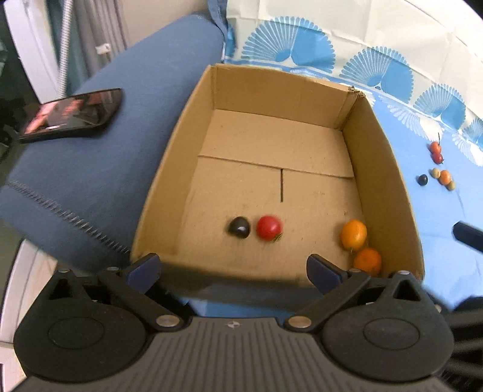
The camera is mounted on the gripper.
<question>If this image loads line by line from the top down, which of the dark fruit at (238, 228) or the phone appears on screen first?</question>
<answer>the phone</answer>
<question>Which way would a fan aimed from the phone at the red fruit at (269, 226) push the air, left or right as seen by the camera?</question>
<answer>right</answer>
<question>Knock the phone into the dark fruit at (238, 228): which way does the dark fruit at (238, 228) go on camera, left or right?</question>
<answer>right</answer>
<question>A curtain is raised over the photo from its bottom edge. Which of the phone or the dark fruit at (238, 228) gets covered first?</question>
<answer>the dark fruit</answer>
